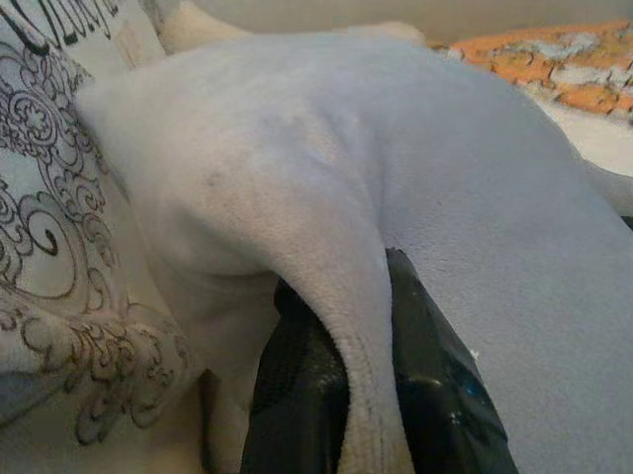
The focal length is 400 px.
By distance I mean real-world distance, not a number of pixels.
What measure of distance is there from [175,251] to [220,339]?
0.042 metres

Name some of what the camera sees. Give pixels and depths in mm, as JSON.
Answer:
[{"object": "pillow", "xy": [325, 258], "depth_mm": 61}]

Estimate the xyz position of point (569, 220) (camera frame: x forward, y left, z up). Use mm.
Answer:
(128, -80, 6)

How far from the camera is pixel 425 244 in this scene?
10.8cm

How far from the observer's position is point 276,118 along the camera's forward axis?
9.1 centimetres

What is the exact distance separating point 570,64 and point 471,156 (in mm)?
1053

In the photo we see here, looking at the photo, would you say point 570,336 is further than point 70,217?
No

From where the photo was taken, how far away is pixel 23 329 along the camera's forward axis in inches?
4.87

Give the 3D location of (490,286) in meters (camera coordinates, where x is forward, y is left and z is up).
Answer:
(0.106, -0.045, -0.012)

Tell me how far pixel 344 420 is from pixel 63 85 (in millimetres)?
275

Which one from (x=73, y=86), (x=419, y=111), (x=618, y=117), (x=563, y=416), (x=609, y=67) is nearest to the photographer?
(x=563, y=416)

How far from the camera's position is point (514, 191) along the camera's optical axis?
126 millimetres

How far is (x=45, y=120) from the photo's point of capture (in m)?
0.208

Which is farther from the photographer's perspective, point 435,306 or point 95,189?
point 95,189

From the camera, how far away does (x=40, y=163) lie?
18.7cm

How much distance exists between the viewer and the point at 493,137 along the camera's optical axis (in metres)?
0.133

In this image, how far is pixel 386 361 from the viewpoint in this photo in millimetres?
60
